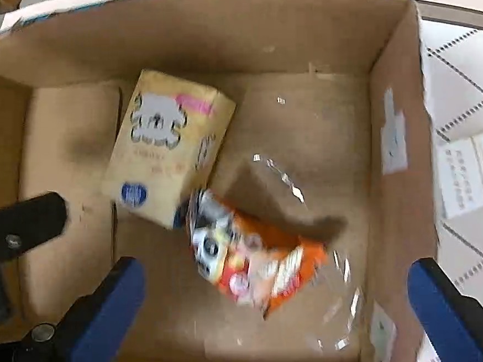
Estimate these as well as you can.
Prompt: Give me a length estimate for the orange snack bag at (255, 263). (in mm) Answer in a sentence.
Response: Measured along its longest side, the orange snack bag at (255, 263) is about 78mm.

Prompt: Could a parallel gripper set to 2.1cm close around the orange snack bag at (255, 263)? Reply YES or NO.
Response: NO

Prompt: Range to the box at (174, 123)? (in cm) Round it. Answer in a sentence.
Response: In this image, the depth of the box at (174, 123) is roughly 21cm.

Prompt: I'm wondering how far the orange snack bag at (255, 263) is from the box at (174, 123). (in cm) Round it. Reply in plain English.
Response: Straight-line distance, the box at (174, 123) to the orange snack bag at (255, 263): 10cm.

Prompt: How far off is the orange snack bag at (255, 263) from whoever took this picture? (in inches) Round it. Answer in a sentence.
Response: From the viewpoint of this photo, the orange snack bag at (255, 263) is 8in away.

